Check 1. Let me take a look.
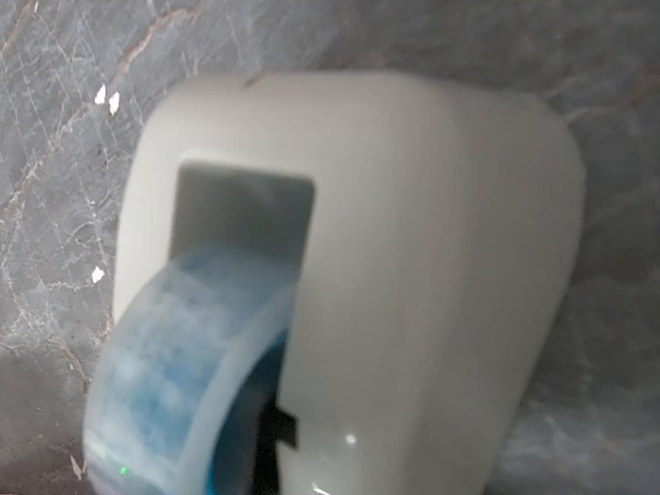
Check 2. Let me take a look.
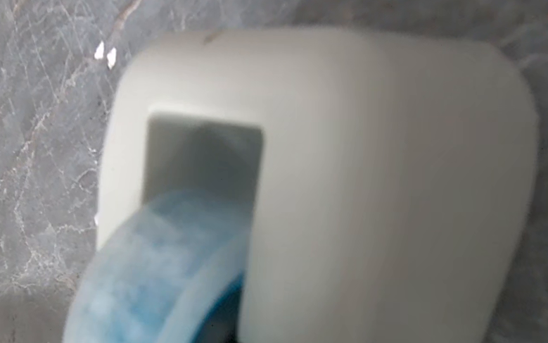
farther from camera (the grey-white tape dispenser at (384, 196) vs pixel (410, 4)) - Pixel (410, 4)
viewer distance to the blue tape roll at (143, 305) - 6 cm
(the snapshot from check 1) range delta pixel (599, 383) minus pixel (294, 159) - 3 cm
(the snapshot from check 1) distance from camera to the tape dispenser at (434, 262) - 6 cm
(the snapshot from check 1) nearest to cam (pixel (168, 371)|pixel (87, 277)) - Pixel (168, 371)
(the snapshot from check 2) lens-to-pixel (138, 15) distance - 15 cm
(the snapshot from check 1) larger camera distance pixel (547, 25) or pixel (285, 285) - Pixel (547, 25)
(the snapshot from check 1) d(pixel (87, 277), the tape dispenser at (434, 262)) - 14 cm
